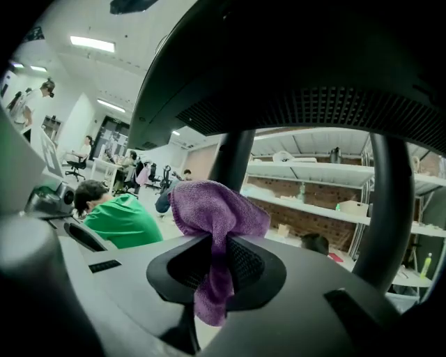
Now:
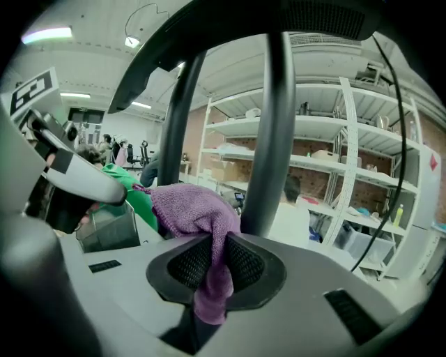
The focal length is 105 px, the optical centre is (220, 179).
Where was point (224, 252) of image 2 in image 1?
on the gripper
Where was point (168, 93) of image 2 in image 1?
hidden
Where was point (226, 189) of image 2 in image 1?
hidden
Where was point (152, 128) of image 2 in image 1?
[178, 153]
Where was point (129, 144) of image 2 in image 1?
[154, 163]
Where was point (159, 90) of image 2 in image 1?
hidden
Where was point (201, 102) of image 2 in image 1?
hidden
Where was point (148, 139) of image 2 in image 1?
[173, 163]
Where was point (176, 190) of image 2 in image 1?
moved
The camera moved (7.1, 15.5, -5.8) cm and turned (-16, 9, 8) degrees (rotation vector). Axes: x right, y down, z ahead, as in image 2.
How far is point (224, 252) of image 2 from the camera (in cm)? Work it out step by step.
In image 1: it moves with the camera, so can't triangulate
Estimated depth: about 9.6 cm
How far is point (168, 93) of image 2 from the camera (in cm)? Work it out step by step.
In image 1: hidden, so can't triangulate
Estimated depth: about 254.9 cm
